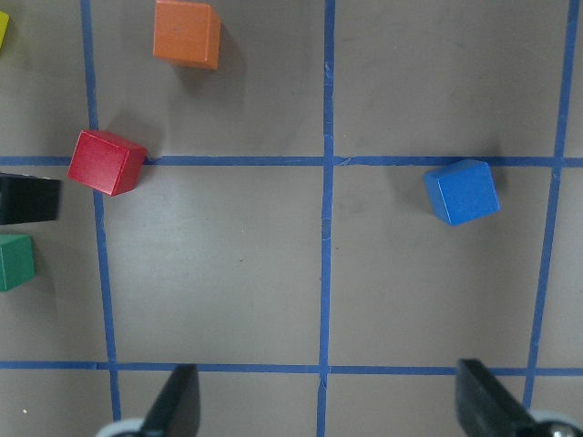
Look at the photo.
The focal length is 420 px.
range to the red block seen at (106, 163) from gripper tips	32 centimetres
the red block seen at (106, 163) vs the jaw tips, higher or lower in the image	higher
